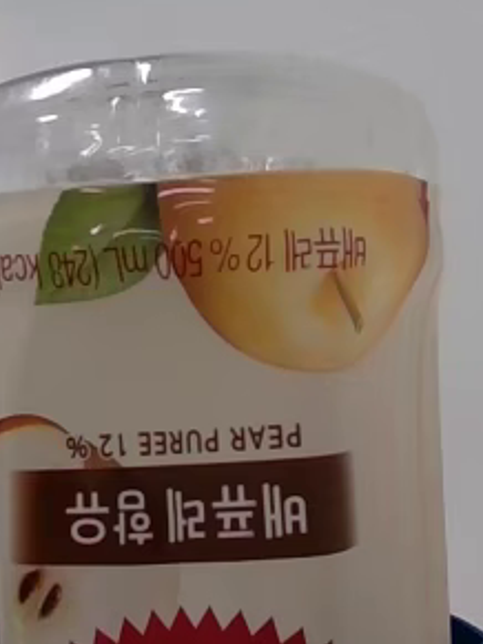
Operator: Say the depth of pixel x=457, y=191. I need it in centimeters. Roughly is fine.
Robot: Depth: 59 centimeters.
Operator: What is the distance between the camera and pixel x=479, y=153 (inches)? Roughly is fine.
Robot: 23 inches, roughly.
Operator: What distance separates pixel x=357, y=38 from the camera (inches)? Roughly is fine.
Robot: 26 inches or so.
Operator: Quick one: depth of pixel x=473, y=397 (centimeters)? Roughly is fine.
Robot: 59 centimeters from the camera.
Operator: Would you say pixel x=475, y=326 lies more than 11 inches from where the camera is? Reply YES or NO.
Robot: YES
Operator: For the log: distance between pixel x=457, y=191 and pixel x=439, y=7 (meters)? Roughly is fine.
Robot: The distance is about 0.12 meters.
